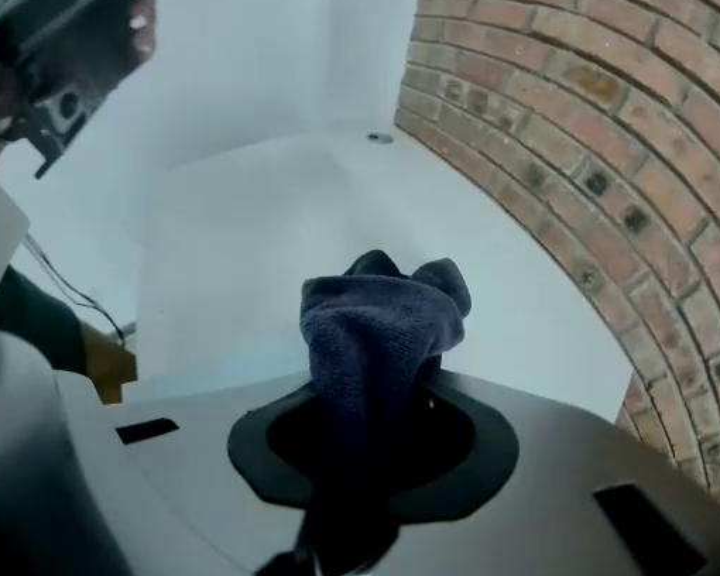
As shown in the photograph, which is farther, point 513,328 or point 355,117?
point 355,117

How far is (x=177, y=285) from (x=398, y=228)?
31.1 cm

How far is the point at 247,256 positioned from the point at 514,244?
0.41 meters

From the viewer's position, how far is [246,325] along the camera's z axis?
0.21m

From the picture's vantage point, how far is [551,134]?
0.666ft

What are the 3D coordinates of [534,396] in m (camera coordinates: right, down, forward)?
(0.191, 0.127, 0.187)

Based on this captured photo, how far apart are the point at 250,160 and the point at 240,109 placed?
131 mm

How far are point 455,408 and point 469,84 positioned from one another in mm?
502

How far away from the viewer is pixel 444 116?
35.6 cm

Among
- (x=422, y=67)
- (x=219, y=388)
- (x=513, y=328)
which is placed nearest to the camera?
(x=219, y=388)

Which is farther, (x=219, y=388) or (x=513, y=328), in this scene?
(x=513, y=328)

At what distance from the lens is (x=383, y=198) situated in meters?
0.33

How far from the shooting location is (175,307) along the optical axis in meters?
0.21

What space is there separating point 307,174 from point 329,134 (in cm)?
19.3

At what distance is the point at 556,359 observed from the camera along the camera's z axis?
0.687ft

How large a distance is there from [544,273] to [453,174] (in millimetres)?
268

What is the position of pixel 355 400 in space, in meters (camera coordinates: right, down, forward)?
(-0.002, 0.046, 0.083)

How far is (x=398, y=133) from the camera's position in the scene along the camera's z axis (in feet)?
1.55

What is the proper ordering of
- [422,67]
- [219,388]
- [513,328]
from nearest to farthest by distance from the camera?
[219,388] < [513,328] < [422,67]

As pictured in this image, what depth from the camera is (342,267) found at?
0.26 meters

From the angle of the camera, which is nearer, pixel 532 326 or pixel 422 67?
pixel 532 326

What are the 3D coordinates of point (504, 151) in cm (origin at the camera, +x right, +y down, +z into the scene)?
(26.0, -24.0, 28.7)

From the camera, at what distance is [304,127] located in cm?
43.1
